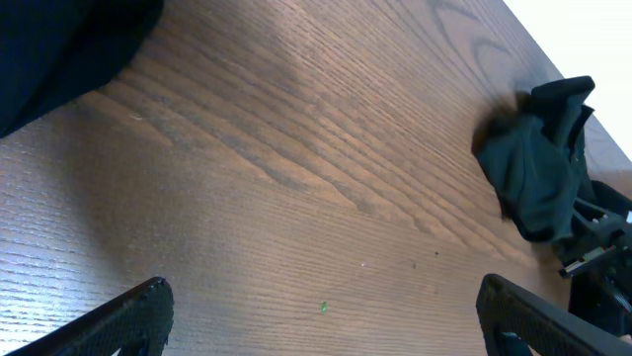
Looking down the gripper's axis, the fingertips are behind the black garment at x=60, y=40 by seven centimetres.
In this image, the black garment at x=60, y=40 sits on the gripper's left.
